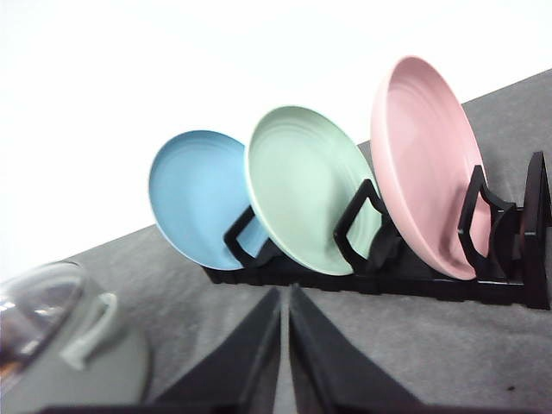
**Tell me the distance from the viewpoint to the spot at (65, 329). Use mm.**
Estimated at 347 mm.

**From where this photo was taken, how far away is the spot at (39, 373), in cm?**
31.8 cm or so.

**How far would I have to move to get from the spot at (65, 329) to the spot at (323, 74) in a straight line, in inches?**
Around 21.8 in, point to point.

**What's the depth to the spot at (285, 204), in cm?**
41.1 cm.

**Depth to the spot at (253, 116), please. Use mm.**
Maybe 738 mm.

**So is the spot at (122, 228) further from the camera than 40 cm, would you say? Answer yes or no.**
Yes

